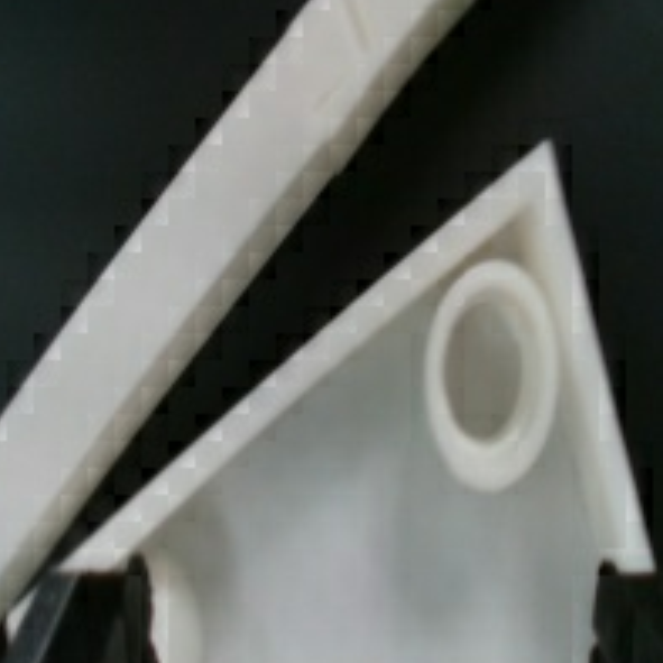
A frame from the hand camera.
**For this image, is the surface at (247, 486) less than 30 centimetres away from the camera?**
Yes.

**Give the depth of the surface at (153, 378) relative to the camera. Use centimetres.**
Approximately 16.3 centimetres.

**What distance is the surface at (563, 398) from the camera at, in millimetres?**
Approximately 155 millimetres.

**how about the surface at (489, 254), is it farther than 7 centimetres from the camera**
Yes.

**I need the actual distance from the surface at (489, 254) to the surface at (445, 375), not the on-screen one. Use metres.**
Approximately 0.024 metres.

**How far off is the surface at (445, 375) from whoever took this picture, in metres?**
Approximately 0.160 metres.

